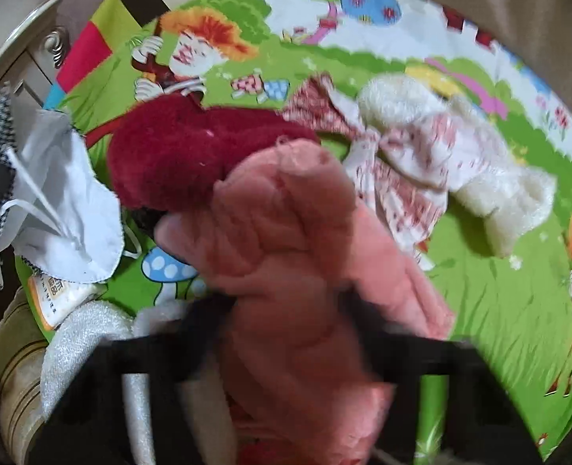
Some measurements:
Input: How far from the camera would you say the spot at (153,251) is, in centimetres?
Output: 16.5 cm.
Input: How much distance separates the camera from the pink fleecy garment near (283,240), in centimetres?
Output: 9.8 cm.
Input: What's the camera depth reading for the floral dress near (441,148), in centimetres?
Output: 12.4 cm.
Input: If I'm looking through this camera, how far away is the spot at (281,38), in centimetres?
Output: 24.8 cm.
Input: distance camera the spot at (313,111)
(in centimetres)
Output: 17.2 cm.
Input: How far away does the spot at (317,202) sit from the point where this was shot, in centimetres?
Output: 8.6 cm.
